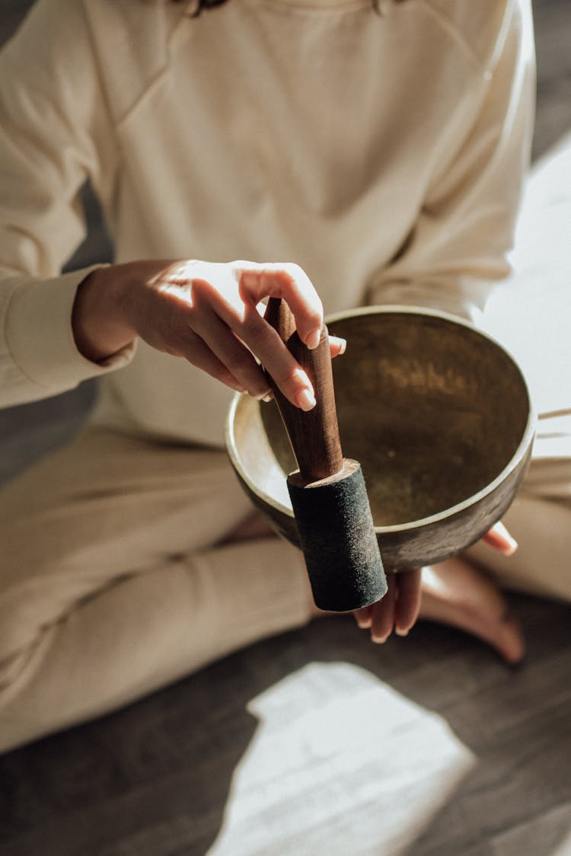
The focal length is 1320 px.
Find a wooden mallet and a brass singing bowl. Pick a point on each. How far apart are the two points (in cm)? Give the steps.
Wooden mallet: pixel (326, 485), depth ≈ 68.2 cm
Brass singing bowl: pixel (406, 432), depth ≈ 86.1 cm
Offset across the image ≈ 6.3 cm
Depth offset = 86.1 - 68.2 = 17.9 cm
Straight-line distance = sqrt(offset across the image^2 + depth offset^2) = sqrt(6.3^2 + 17.9^2) = 19.0 cm
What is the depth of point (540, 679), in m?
1.036
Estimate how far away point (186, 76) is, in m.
0.881
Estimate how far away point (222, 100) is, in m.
0.897
